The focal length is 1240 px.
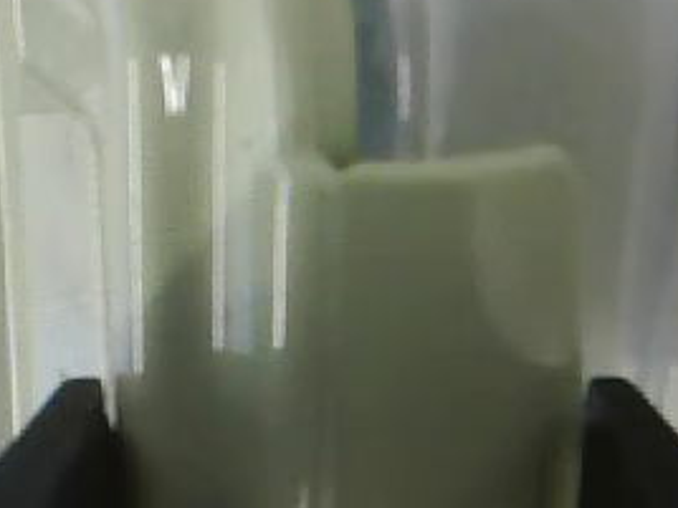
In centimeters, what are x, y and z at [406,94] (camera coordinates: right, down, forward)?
(0.5, -1.2, 9.5)

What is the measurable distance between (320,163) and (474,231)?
1.3 centimetres

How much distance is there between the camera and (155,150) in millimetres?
101

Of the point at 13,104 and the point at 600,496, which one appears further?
the point at 13,104

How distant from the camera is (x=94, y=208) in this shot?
12.7 centimetres

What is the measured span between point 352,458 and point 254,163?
0.024 meters

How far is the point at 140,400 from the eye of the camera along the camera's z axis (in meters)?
0.109

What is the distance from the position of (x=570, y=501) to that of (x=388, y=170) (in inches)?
1.45

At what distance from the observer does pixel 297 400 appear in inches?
3.73

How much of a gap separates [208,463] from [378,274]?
0.025m

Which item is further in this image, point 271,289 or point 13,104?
point 13,104

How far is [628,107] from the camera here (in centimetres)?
15.0

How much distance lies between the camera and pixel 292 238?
3.58 inches

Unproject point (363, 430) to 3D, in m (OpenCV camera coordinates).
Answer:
(0.002, 0.014, 0.095)

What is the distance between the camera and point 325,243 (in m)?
0.090

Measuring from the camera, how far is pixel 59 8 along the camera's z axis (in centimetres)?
12.5

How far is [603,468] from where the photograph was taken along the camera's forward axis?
10.1 cm

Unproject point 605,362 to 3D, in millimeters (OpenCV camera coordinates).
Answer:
(34, 14, 159)

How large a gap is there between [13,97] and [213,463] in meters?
0.065

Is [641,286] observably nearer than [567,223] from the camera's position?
No

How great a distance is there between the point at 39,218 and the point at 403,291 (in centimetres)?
6.8
